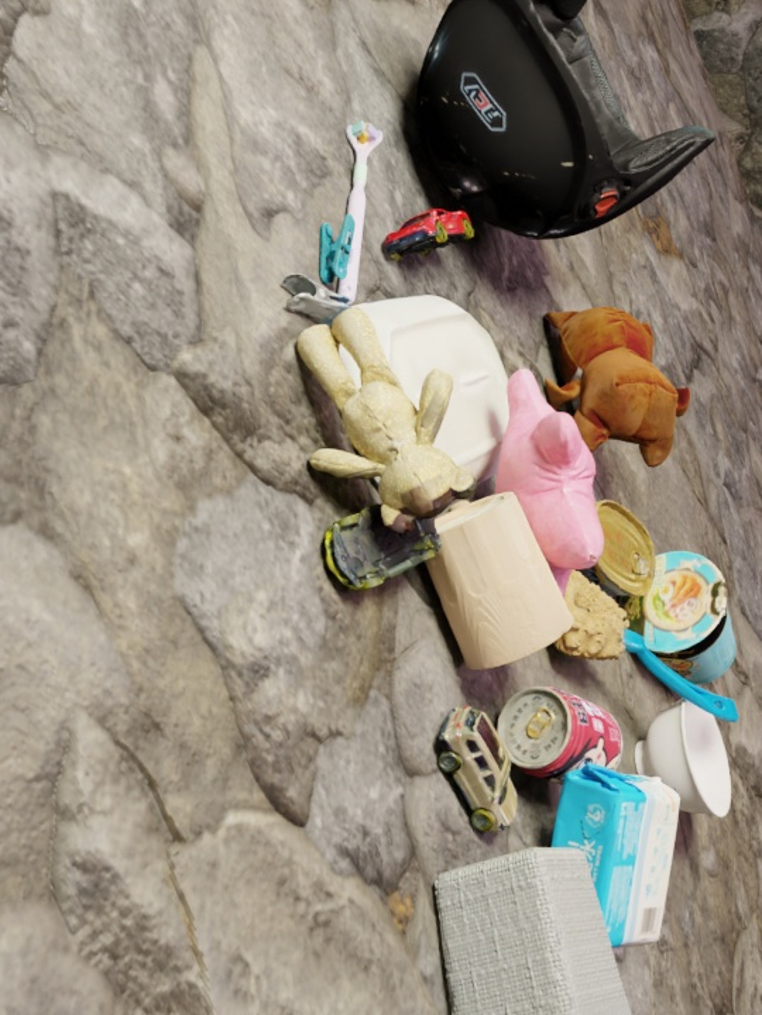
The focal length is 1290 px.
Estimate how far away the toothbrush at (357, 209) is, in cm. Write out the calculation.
Opposite edges: (365, 121), (352, 301)
Actual size across the line of sight ≈ 13.5 cm
Size in the image = √((365 − 352)² + (301 − 121)²) = 180 px
Depth = focal length × actual size / size in the image = 1290 × 13.5 / 180 = 96.8 cm
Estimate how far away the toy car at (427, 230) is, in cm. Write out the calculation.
Opposite edges: (381, 245), (471, 220)
Actual size across the line of sight ≈ 7.6 cm
Size in the image = √((471 − 381)² + (245 − 220)²) = 93 px
Depth = focal length × actual size / size in the image = 1290 × 7.6 / 93 = 105.4 cm
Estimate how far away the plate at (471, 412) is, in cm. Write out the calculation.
Opposite edges: (376, 300), (482, 479)
Actual size across the line of sight ≈ 16.0 cm
Size in the image = √((482 − 376)² + (479 − 300)²) = 208 px
Depth = focal length × actual size / size in the image = 1290 × 16.0 / 208 = 99.2 cm
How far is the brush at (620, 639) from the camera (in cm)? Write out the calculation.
Opposite edges: (569, 579), (736, 721)
Actual size across the line of sight ≈ 19.2 cm
Size in the image = √((736 − 569)² + (721 − 579)²) = 219 px
Depth = focal length × actual size / size in the image = 1290 × 19.2 / 219 = 113.1 cm
